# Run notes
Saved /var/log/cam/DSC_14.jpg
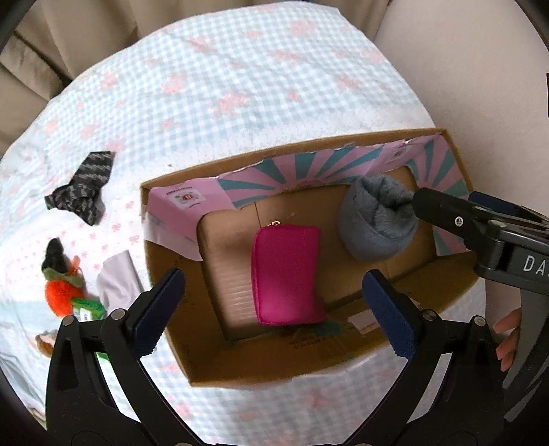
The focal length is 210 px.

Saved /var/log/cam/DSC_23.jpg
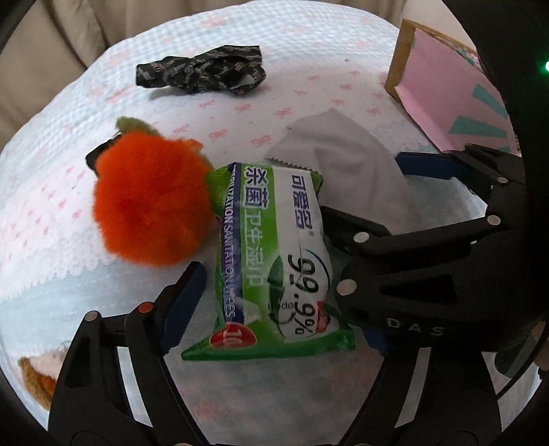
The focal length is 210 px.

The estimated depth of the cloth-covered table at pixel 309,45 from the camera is 0.245 meters.
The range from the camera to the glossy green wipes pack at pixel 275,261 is 0.077 meters.
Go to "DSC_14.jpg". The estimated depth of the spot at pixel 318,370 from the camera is 0.116 meters.
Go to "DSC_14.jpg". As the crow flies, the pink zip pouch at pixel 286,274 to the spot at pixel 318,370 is 0.087 meters.
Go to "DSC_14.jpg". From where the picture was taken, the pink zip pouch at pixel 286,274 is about 0.179 meters away.
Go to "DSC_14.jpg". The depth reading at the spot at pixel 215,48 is 0.256 meters.
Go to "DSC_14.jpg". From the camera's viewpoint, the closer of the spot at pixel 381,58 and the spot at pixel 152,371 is the spot at pixel 152,371.
